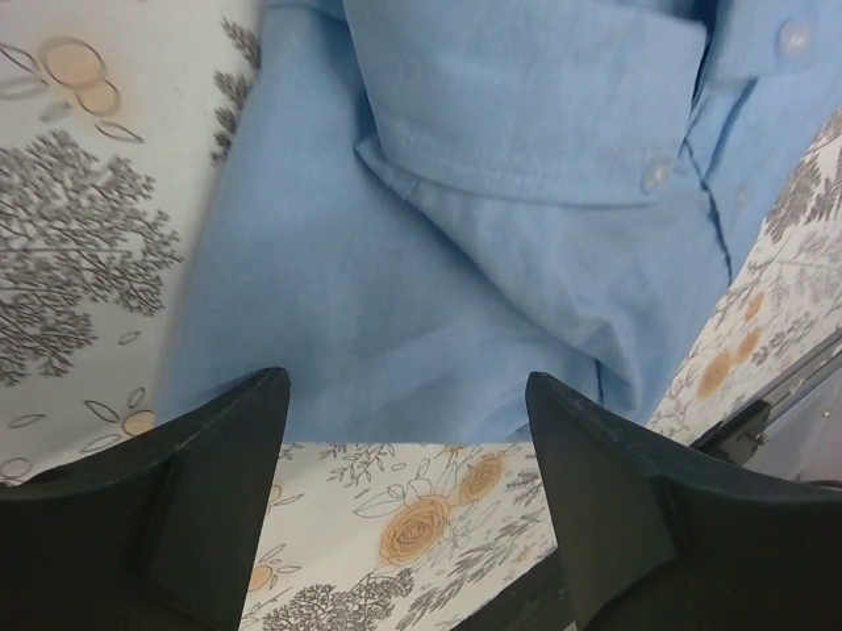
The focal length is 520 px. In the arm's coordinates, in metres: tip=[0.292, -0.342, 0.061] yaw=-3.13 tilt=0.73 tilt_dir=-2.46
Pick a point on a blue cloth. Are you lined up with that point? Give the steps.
Blue cloth: pixel (478, 193)
Where the gripper would land if it went straight down: (366, 351)
Gap right in the picture ≈ 0.019 m
Gap up in the picture ≈ 0.053 m
Picture right, in the arm's axes = (cos(yaw), sin(yaw)) = (cos(-3.13), sin(-3.13)) = (-1.000, -0.012)
Picture up, in the arm's axes = (-sin(yaw), cos(yaw)) = (0.012, -1.000)
Move = gap right × picture right + gap up × picture up = 0.019 × (-1.000, -0.012) + 0.053 × (0.012, -1.000) = (-0.018, -0.053) m
Target = tip + move = (0.292, -0.342) + (-0.018, -0.053) = (0.274, -0.395) m
Distance to move = √((-0.018)² + (-0.053)²) = 0.056 m
Lined up (within 0.02 m)? 0.056 ≥ 0.02, so no
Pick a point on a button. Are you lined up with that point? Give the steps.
Button: pixel (659, 170)
Where the gripper would land if it went straight down: (366, 351)
Gap right in the picture ≈ 0.078 m
Gap up in the picture ≈ 0.056 m
Picture right, in the arm's axes = (cos(yaw), sin(yaw)) = (cos(-3.13), sin(-3.13)) = (-1.000, -0.012)
Picture up, in the arm's axes = (-sin(yaw), cos(yaw)) = (0.012, -1.000)
Move = gap right × picture right + gap up × picture up = 0.078 × (-1.000, -0.012) + 0.056 × (0.012, -1.000) = (-0.077, -0.057) m
Target = tip + move = (0.292, -0.342) + (-0.077, -0.057) = (0.215, -0.399) m
Distance to move = √((-0.077)² + (-0.057)²) = 0.096 m
Lined up (within 0.02 m)? 0.096 ≥ 0.02, so no
